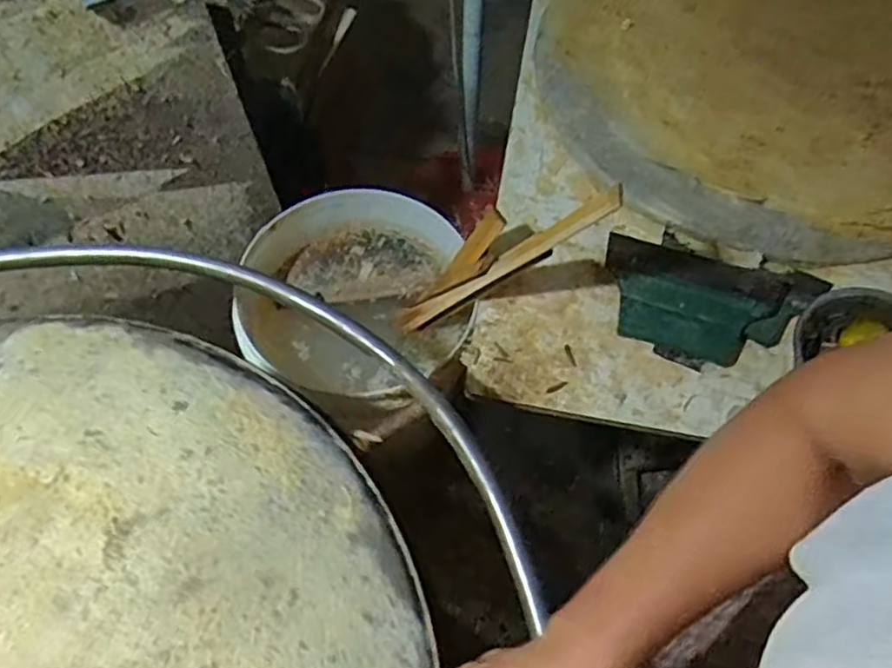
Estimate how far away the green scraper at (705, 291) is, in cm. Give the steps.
Edge pixels: (606, 245), (828, 292)
Physical span ≈ 26.0 cm
Apparent span = √((828 − 606)² + (292 − 245)²) = 227 px
Focal length ≈ 700 px
Distance from the camera = focal length × physical span ÷ apparent span = 700 × 26.0 ÷ 227 = 80.2 cm
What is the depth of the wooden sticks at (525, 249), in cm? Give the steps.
Edge pixels: (402, 328), (622, 193)
Physical span ≈ 28.6 cm
Apparent span = √((622 − 402)² + (328 − 193)²) = 258 px
Distance from the camera = focal length × physical span ÷ apparent span = 700 × 28.6 ÷ 258 = 77.6 cm
